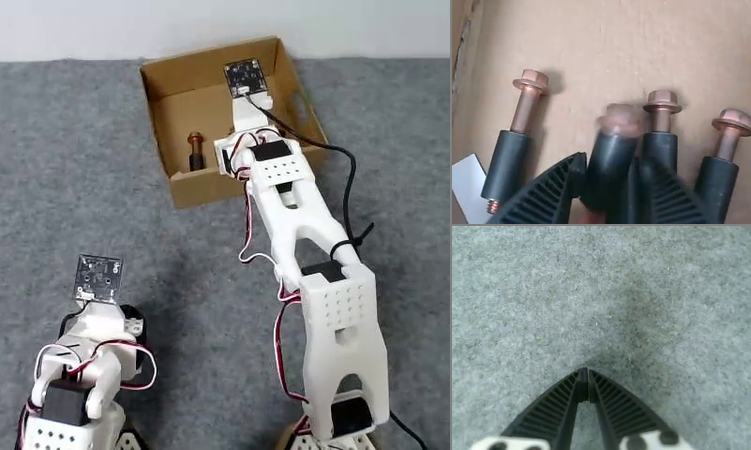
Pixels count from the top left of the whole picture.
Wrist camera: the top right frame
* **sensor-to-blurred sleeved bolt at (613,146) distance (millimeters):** 113
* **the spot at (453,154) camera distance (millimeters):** 156
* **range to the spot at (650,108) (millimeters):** 151
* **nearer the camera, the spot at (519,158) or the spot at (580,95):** spot at (519,158)
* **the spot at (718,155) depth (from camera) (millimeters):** 143
